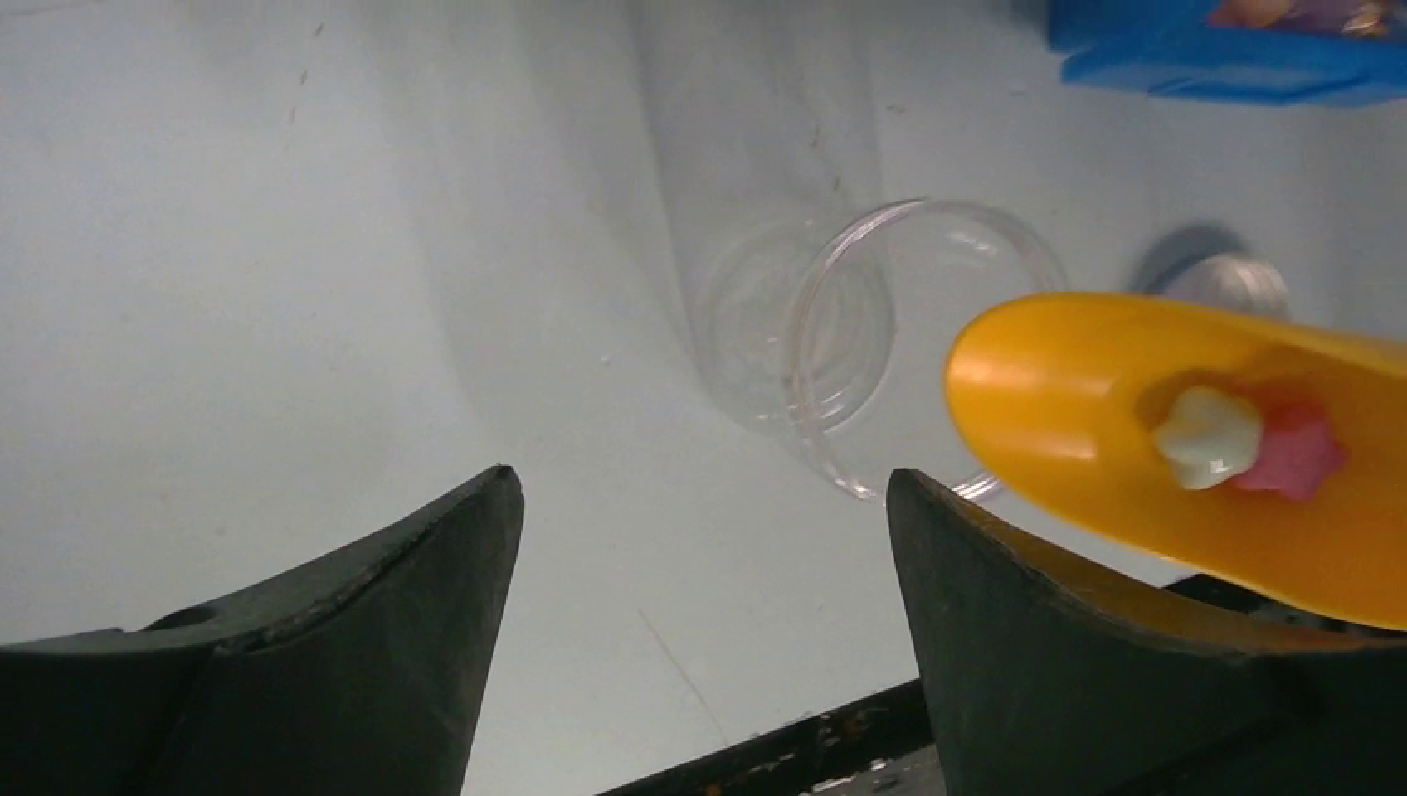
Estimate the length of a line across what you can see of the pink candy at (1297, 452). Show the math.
Actual size ≈ 1.9 cm
Opposite edges: (1278, 491), (1320, 410)
Size in the image = sqrt((1320 - 1278)^2 + (491 - 410)^2) = 91 px
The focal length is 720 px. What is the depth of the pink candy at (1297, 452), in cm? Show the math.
Distance = focal length * actual size / size in the image = 720 * 1.9 / 91 = 15.0 cm
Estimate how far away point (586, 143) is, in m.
0.244
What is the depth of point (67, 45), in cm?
20.1
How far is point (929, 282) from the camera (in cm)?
29.0
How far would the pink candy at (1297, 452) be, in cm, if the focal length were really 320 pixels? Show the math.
Distance = focal length * actual size / size in the image = 320 * 1.9 / 91 = 6.7 cm
